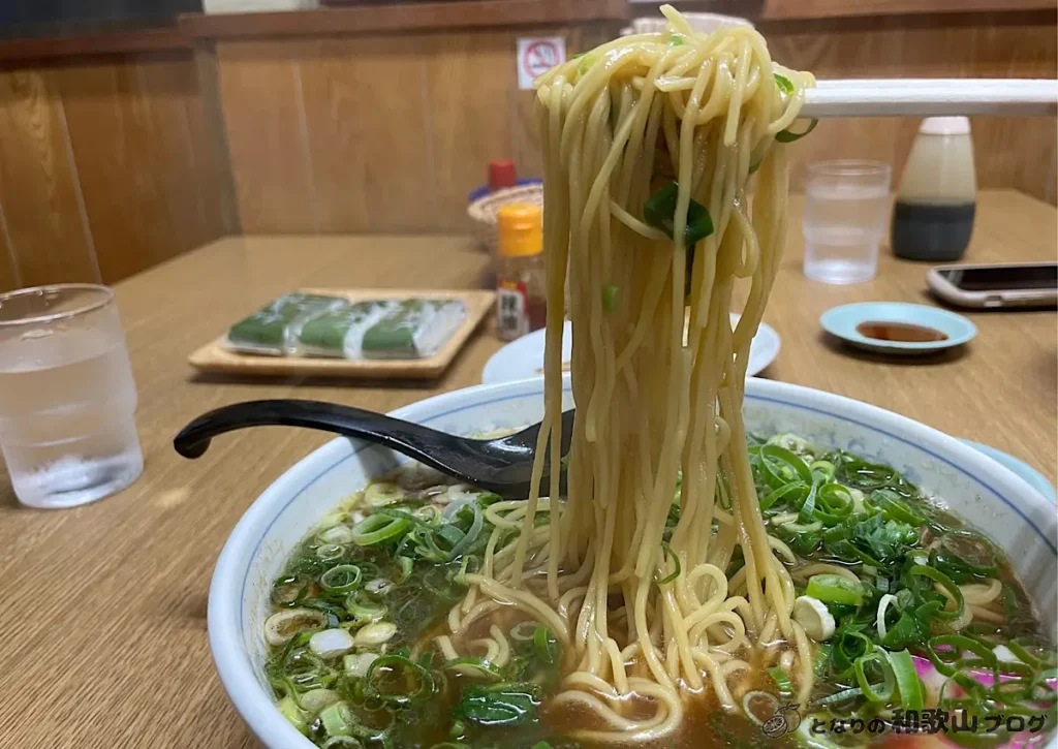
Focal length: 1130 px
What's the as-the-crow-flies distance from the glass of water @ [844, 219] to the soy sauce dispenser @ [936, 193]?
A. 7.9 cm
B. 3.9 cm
A.
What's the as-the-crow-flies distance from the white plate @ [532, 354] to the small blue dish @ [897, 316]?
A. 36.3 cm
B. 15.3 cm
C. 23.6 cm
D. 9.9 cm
C.
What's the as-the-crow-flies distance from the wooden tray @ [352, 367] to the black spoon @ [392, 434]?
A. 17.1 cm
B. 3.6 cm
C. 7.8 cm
A.
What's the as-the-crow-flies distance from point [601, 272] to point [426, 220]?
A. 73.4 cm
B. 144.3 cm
A.
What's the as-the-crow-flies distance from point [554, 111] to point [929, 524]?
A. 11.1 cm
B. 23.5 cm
B.
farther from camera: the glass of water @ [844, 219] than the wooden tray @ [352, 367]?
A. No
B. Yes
B.
